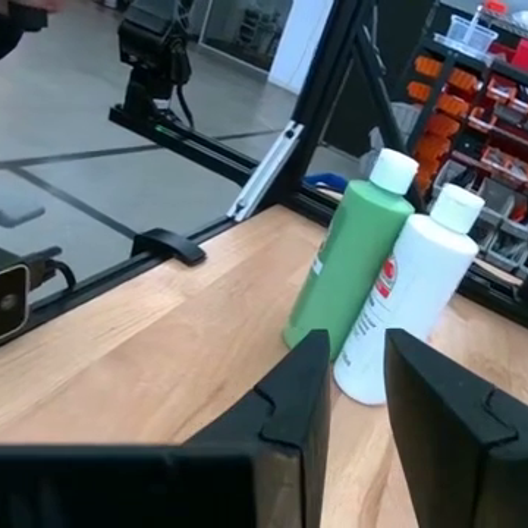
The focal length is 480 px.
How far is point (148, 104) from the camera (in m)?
0.662
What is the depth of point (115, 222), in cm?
212.5
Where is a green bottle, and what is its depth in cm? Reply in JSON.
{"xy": [373, 211], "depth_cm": 31.3}
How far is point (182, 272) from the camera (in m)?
0.406
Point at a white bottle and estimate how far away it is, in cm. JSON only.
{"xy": [434, 251], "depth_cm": 28.8}
